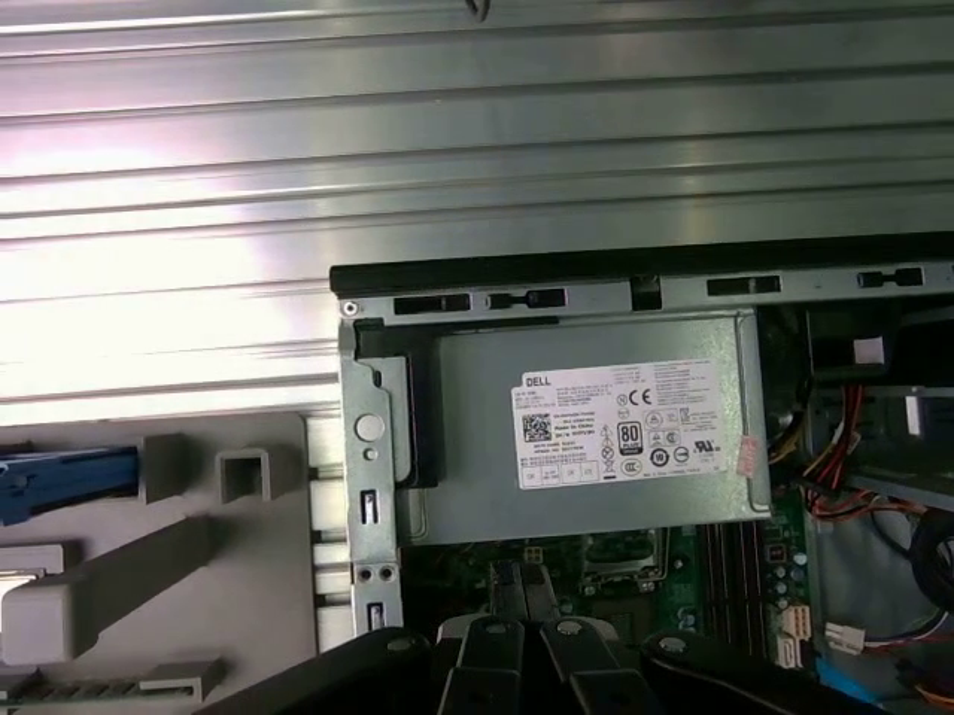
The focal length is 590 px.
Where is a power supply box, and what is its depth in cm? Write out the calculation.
Position in the image: (596, 432)
Endpoints: (433, 437), (760, 410)
Span in the image = sqrt((760 - 433)**2 + (437 - 410)**2) = 328 px
Actual span ~ 12.1 cm
Depth = focal length * actual span / span in the image = 590 * 12.1 / 328 = 21.8 cm
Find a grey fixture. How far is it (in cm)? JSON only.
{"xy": [164, 566], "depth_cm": 30.9}
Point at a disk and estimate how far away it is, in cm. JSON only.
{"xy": [67, 477], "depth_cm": 27.2}
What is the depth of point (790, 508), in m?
0.356
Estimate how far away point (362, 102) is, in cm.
38.2
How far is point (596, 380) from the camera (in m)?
0.217
